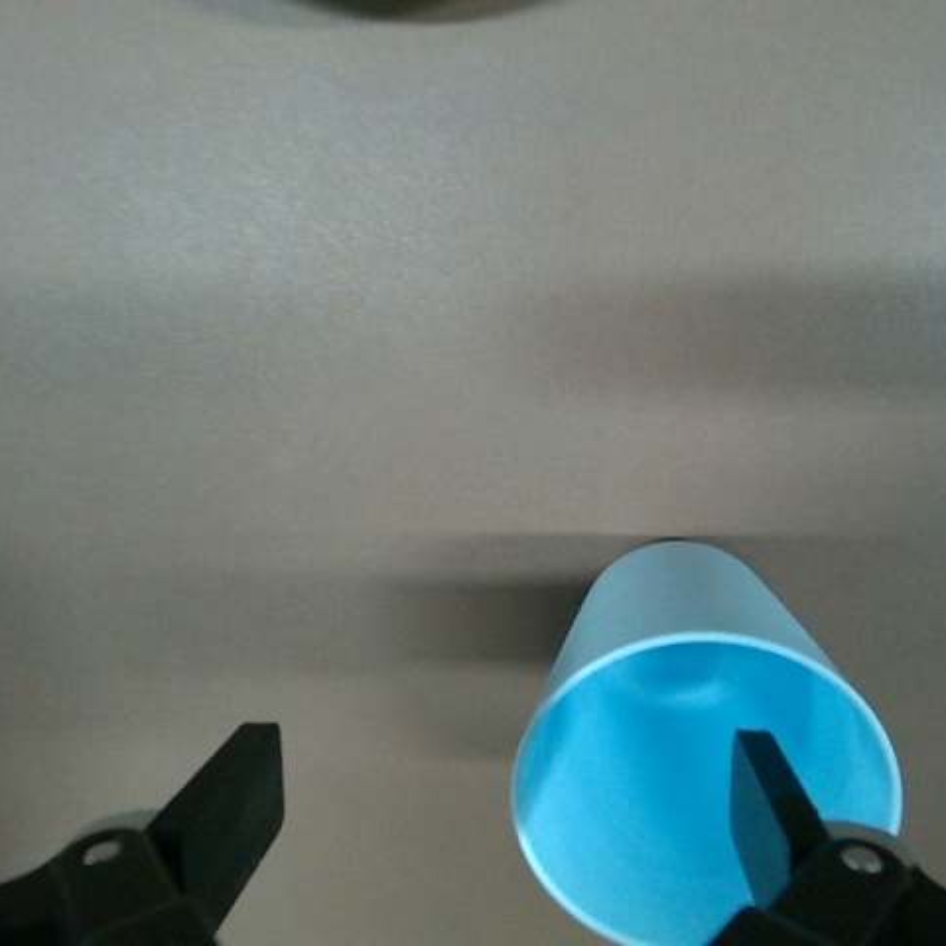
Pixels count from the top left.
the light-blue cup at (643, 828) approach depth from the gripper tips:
0.017 m.
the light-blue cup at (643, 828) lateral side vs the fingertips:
Right.
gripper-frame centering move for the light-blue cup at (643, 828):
0.031 m right and 0.023 m down.
